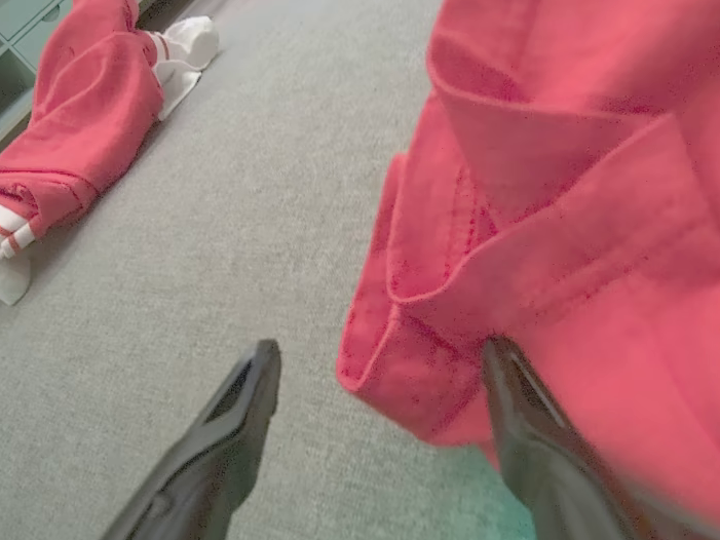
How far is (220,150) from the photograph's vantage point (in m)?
0.266

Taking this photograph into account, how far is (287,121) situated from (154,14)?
8.604 ft

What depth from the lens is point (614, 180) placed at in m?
0.085

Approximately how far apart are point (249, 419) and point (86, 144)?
287mm

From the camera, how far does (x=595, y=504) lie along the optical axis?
0.219 ft

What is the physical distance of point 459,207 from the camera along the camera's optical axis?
0.104 m

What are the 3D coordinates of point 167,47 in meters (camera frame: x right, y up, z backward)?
(-0.133, 0.155, -0.355)

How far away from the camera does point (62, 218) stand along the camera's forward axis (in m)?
0.300

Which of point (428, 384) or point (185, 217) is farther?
point (185, 217)

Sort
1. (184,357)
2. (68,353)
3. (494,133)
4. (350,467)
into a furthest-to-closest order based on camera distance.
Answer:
(68,353), (184,357), (350,467), (494,133)

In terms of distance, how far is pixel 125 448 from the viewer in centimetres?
17.7

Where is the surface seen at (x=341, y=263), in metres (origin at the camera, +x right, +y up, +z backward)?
(-0.006, 0.002, -0.169)

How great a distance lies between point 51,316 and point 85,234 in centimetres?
5.5

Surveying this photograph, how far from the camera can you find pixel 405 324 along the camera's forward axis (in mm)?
102

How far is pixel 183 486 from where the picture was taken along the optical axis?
7.2cm

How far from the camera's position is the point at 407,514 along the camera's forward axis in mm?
116

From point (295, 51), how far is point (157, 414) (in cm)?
22.1

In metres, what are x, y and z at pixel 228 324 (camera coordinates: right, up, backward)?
(-0.046, -0.020, -0.182)

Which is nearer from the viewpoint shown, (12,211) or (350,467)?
(350,467)

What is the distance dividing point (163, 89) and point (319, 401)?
0.959 feet

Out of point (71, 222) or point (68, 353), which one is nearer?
point (68, 353)

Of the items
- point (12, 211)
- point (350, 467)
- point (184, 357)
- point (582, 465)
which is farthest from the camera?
point (12, 211)
